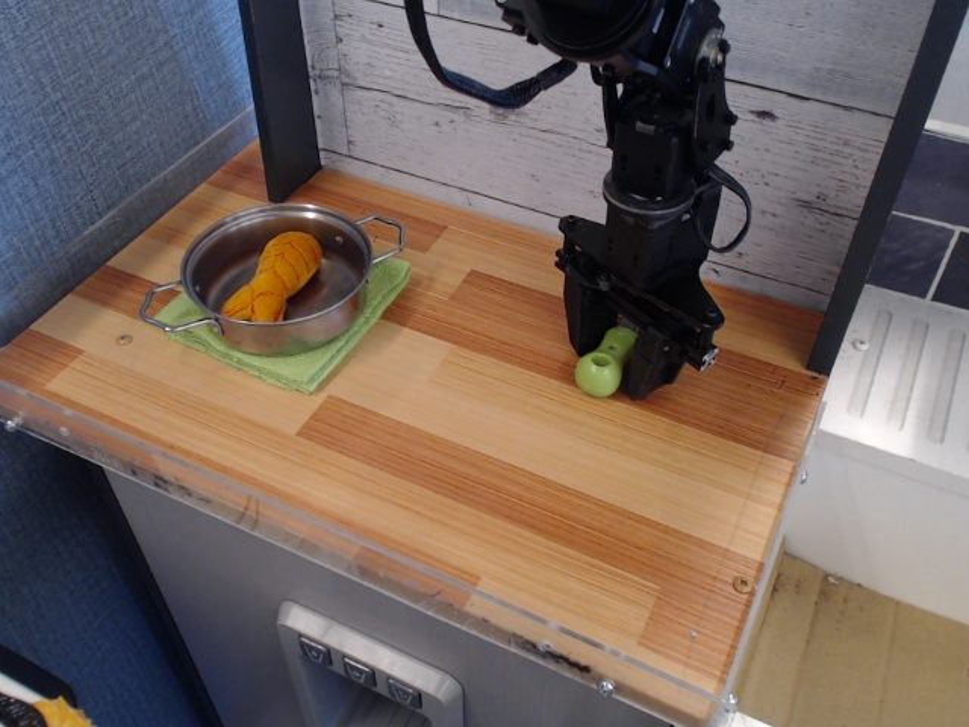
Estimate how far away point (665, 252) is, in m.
0.417
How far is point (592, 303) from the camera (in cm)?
46.6
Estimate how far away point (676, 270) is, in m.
0.432
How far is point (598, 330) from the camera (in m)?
0.484
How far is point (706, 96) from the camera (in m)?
0.356
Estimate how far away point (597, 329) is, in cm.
48.2
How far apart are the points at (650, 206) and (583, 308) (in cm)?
8.4
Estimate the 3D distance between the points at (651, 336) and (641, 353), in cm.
1.5
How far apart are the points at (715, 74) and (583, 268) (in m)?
0.127
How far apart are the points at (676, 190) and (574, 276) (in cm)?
7.8
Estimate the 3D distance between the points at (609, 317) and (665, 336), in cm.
6.6
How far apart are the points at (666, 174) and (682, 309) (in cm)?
6.3
